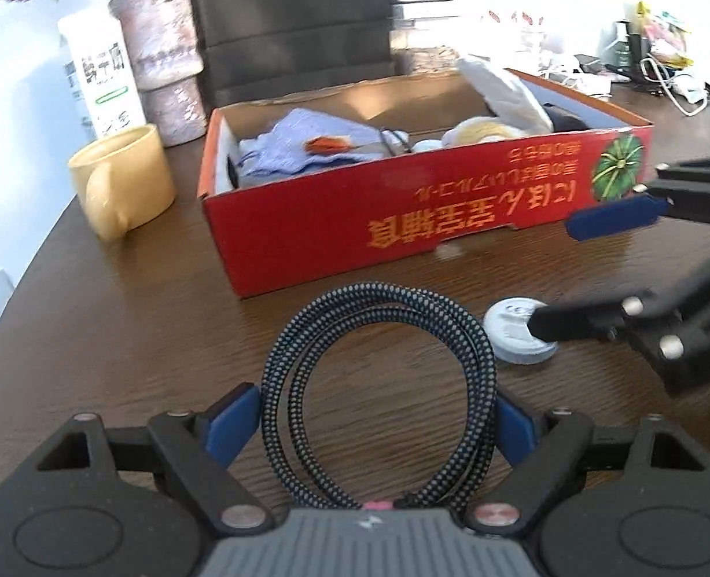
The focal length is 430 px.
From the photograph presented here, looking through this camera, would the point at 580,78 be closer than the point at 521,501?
No

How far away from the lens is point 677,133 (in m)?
0.44

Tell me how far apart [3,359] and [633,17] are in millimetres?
1155

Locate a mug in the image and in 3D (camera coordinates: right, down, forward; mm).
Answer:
[123,179], at (-202, -94, 330)

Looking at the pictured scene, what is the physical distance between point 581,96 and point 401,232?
0.783 ft

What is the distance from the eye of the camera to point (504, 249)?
0.876 ft

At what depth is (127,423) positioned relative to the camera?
19.1 cm

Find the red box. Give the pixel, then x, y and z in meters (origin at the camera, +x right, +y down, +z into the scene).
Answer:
(421, 210), at (0.039, -0.046, 0.251)

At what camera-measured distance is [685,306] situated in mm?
113

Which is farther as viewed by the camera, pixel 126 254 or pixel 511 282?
pixel 126 254

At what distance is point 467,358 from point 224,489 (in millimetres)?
90

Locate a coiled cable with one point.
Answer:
(381, 396)

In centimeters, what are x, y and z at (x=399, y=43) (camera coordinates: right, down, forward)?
(6.1, -35.2, 54.9)

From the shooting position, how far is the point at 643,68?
0.60 meters

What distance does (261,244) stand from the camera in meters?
0.24

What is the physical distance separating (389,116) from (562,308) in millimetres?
341

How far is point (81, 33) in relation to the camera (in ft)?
1.25

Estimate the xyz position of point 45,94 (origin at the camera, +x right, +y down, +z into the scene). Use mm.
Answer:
(-524, -322, 533)

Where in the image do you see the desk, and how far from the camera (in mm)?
(143, 303), 270 mm

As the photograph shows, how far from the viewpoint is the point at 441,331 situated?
14.2cm

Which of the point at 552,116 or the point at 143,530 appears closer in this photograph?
the point at 143,530
